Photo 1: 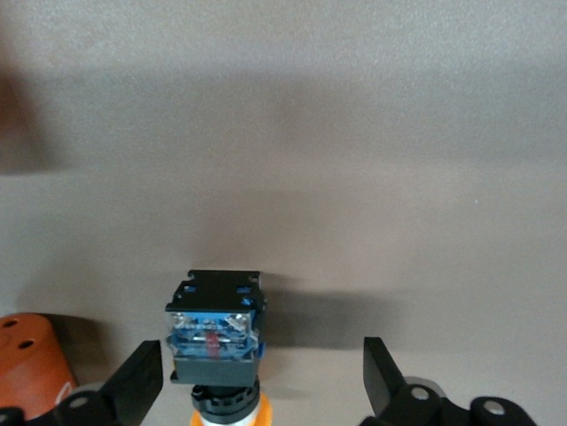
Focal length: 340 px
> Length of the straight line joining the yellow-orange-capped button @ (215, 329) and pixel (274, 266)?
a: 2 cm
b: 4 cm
b
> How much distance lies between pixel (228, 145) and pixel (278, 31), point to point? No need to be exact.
4 cm.
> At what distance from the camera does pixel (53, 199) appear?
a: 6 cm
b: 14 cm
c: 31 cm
b
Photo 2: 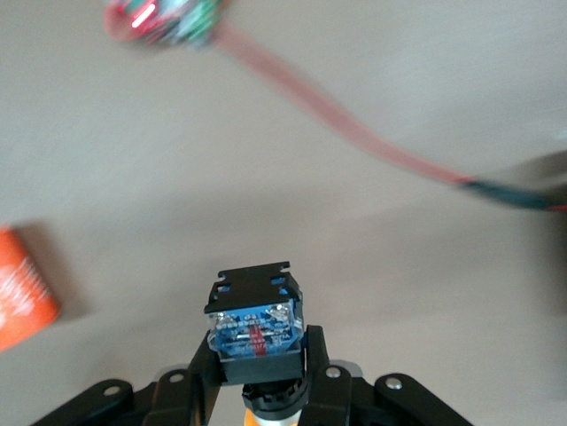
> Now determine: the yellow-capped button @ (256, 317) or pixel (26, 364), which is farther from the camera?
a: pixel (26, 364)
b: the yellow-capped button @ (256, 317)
a
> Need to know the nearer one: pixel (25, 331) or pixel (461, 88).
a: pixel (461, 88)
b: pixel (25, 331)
a
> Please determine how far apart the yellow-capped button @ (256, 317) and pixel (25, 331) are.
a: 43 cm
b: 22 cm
b
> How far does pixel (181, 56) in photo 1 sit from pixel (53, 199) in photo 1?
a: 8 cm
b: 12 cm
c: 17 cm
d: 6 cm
a
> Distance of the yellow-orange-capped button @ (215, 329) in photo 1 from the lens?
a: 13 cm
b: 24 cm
a
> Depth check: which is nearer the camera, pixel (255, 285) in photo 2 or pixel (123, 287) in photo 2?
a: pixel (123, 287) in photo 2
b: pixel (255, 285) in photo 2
b
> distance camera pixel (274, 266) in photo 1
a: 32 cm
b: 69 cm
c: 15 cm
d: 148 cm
c
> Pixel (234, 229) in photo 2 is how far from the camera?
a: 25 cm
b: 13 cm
a
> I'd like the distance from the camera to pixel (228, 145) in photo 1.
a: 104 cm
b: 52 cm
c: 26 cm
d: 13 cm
d
